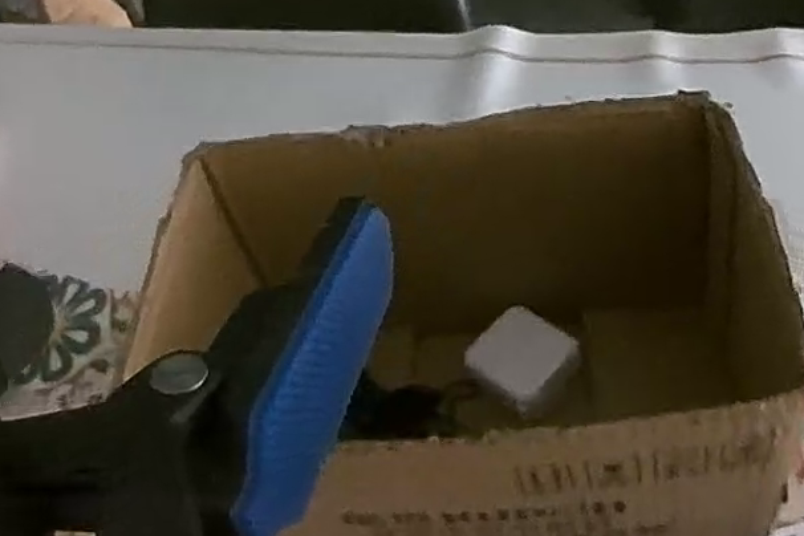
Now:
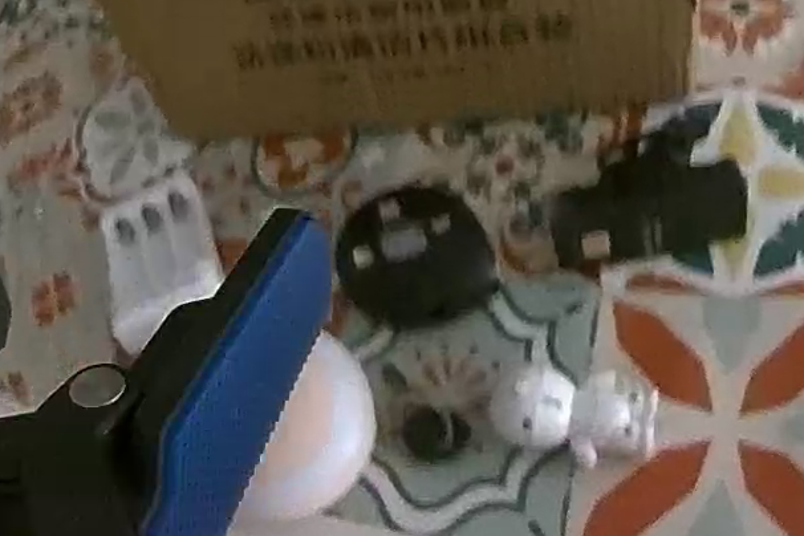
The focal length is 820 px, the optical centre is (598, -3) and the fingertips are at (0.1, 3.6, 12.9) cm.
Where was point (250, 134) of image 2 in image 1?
out of view
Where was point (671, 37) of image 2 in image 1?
[760, 519]
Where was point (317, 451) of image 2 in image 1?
out of view
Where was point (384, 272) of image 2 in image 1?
out of view
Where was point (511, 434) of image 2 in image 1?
out of view
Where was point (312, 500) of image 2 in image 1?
out of view
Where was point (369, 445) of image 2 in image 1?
out of view
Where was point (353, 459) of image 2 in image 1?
out of view
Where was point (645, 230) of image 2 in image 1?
out of view
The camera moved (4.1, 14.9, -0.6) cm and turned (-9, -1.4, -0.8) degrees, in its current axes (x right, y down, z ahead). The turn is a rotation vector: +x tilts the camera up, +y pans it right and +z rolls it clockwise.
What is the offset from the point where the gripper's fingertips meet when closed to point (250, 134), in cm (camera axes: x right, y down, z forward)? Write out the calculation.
Same point in image 1: out of view, so can't triangulate
Depth ≈ 33.4 cm
Right of the camera ≈ -15.3 cm
Down from the camera ≈ 6.0 cm
Offset = (right, down, depth) - fingertips = (-15.3, 6.0, 33.4) - (0.1, 3.6, 12.9) = (-15.4, 2.4, 20.5) cm
Between the fingers? no
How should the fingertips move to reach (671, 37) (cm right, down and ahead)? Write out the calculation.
Same point in image 1: (760, 519)
Lens distortion: too large to triangulate
Depth ≈ 30.7 cm
Right of the camera = (x - centre x) * depth / focal length = (671 - 598) * 30.7 / 820 = 2.7 cm
Down from the camera = (y - centre y) * depth / focal length = (37 - (-3)) * 30.7 / 820 = 1.5 cm
Offset = (right, down, depth) - fingertips = (2.7, 1.5, 30.7) - (0.1, 3.6, 12.9) = (2.6, -2.1, 17.8) cm
Between the fingers? no
